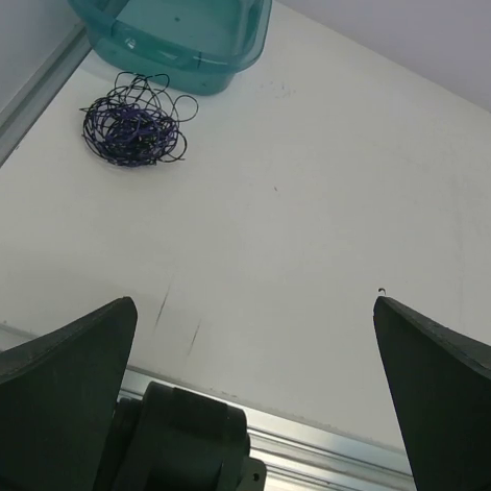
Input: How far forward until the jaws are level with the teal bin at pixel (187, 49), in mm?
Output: 428 millimeters
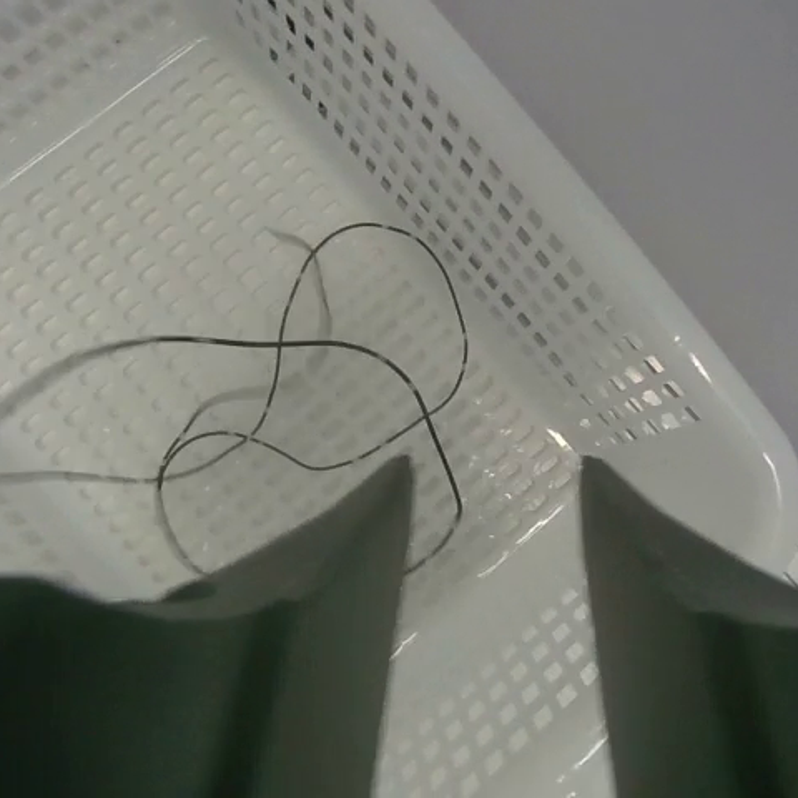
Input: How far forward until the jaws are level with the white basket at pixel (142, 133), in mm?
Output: 205 millimeters
